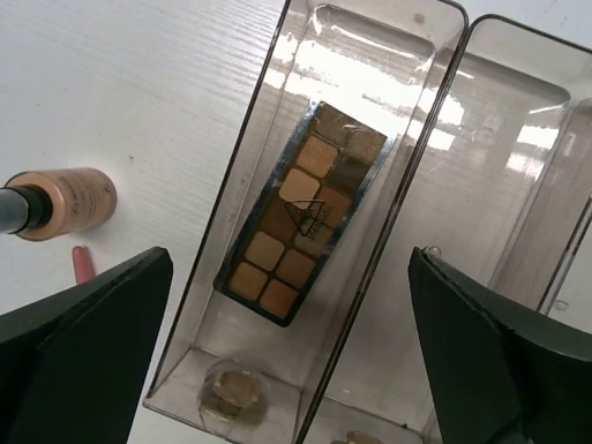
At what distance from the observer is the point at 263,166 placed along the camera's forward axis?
0.267 metres

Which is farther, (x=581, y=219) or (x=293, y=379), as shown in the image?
(x=293, y=379)

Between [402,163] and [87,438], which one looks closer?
[87,438]

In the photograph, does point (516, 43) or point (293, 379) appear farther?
point (293, 379)

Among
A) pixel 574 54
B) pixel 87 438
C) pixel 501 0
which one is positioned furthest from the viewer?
pixel 501 0

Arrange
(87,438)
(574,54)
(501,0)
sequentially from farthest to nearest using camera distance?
(501,0)
(574,54)
(87,438)

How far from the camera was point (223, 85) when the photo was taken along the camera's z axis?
0.263 metres

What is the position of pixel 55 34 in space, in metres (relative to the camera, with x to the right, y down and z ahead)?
(-0.144, -0.113, 0.269)

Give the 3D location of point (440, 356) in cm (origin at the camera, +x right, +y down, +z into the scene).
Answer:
(3.8, 3.5, 11.7)

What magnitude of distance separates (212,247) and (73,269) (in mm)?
112

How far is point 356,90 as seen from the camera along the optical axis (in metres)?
0.255

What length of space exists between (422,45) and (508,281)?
0.476 feet

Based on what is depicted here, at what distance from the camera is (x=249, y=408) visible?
0.247 meters

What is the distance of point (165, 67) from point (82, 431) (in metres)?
0.220

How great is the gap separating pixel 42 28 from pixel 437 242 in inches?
10.57

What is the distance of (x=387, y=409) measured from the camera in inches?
11.05

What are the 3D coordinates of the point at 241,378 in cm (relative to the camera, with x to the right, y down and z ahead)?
(-3.0, 8.8, 25.7)

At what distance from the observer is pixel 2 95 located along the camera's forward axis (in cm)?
27.8

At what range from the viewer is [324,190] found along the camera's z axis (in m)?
0.257

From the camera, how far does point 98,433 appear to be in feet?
0.336

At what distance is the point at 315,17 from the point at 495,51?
0.325ft

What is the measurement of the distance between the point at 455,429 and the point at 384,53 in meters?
0.204

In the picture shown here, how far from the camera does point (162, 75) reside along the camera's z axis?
0.266 m
